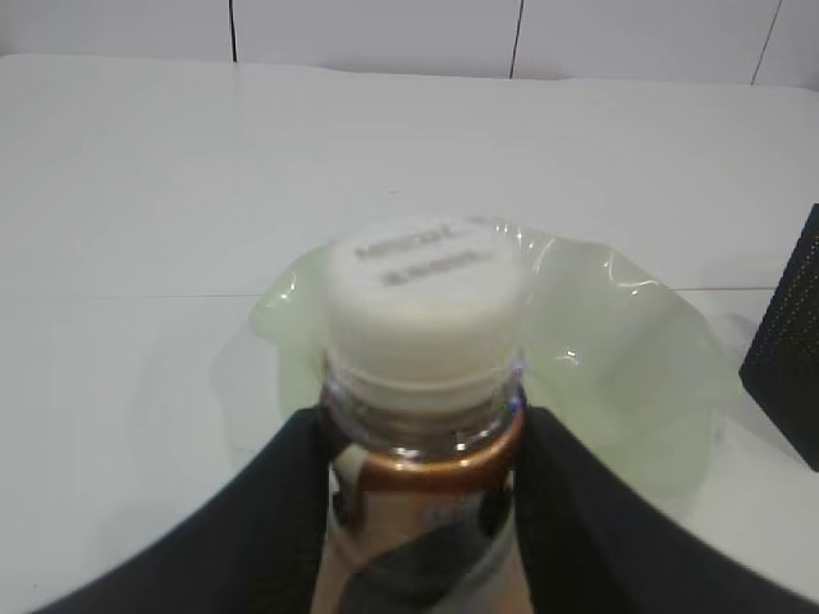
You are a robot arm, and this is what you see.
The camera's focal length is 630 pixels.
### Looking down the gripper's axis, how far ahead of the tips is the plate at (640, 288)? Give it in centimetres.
21.5 cm

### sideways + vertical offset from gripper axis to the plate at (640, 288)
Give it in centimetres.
right 11.9 cm and down 5.0 cm

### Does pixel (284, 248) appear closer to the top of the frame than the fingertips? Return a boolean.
true

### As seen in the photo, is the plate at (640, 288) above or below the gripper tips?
above

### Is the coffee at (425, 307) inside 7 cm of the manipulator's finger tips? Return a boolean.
true

